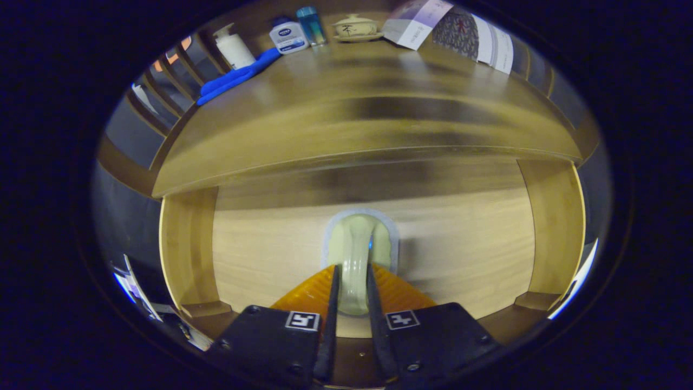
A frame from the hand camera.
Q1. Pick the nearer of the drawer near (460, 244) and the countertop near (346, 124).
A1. Pretty sure it's the countertop.

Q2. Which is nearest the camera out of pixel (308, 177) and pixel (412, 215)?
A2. The nearer one is pixel (412, 215).

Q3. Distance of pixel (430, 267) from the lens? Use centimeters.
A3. Roughly 15.6 centimeters.

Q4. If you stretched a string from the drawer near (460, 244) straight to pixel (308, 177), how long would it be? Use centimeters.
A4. Roughly 20.2 centimeters in a straight line.

